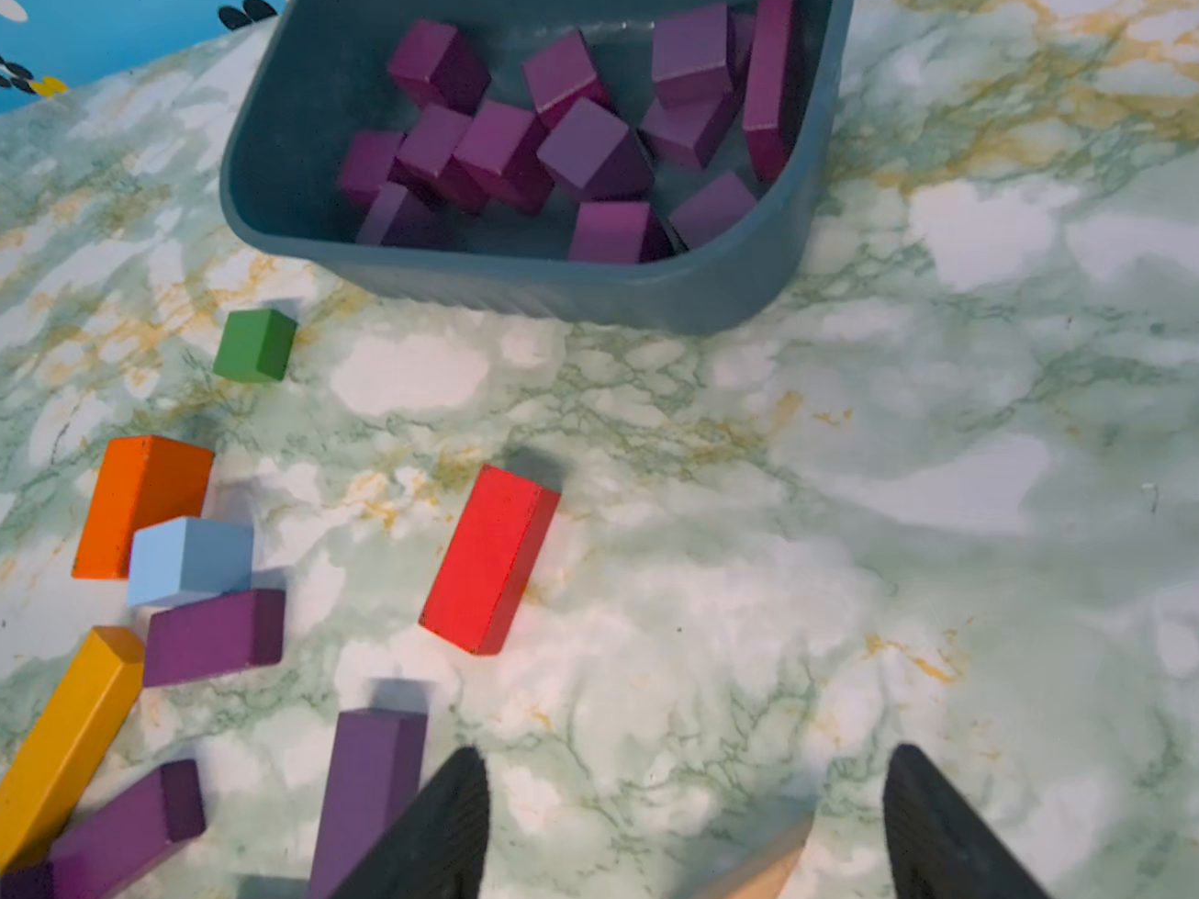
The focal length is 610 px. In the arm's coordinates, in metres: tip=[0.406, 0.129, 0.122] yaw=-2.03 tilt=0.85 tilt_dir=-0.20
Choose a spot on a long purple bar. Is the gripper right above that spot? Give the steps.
Long purple bar: at (208, 638)
Going straight down, the gripper lands at: (767, 724)
Gap right in the picture ≈ -0.222 m
Gap up in the picture ≈ 0.023 m
Picture right, in the arm's axes = (cos(yaw), sin(yaw)) = (cos(-2.03), sin(-2.03)) = (-0.443, -0.896)
Picture up, in the arm's axes = (-sin(yaw), cos(yaw)) = (0.896, -0.443)
Move = gap right · picture right + gap up · picture up = -0.222 · (-0.443, -0.896) + 0.023 · (0.896, -0.443) = (0.119, 0.189) m
New position = tip + move = (0.406, 0.129) + (0.119, 0.189) = (0.525, 0.318) m
Distance to move = √(0.119² + 0.189²) = 0.223 m
Lined up (within 0.02 m)? 0.223 ≥ 0.02, so no
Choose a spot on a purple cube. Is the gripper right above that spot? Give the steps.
Purple cube: at (435, 68)
Going straight down, the gripper lands at: (767, 724)
Gap right in the picture ≈ -0.137 m
Gap up in the picture ≈ 0.256 m
Picture right, in the arm's axes = (cos(yaw), sin(yaw)) = (cos(-2.03), sin(-2.03)) = (-0.443, -0.896)
Picture up, in the arm's axes = (-sin(yaw), cos(yaw)) = (0.896, -0.443)
Move = gap right · picture right + gap up · picture up = -0.137 · (-0.443, -0.896) + 0.256 · (0.896, -0.443) = (0.290, 0.009) m
New position = tip + move = (0.406, 0.129) + (0.290, 0.009) = (0.696, 0.138) m
Distance to move = √(0.290² + 0.009²) = 0.290 m
Lined up (within 0.02 m)? 0.290 ≥ 0.02, so no
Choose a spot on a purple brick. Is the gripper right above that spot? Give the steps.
Purple brick: at (111, 848)
Going straight down, the gripper lands at: (767, 724)
Gap right in the picture ≈ -0.252 m
Gap up in the picture ≈ -0.049 m
Picture right, in the arm's axes = (cos(yaw), sin(yaw)) = (cos(-2.03), sin(-2.03)) = (-0.443, -0.896)
Picture up, in the arm's axes = (-sin(yaw), cos(yaw)) = (0.896, -0.443)
Move = gap right · picture right + gap up · picture up = -0.252 · (-0.443, -0.896) + (-0.049) · (0.896, -0.443) = (0.068, 0.247) m
New position = tip + move = (0.406, 0.129) + (0.068, 0.247) = (0.474, 0.376) m
Distance to move = √(0.068² + 0.247²) = 0.256 m
Lined up (within 0.02 m)? 0.256 ≥ 0.02, so no
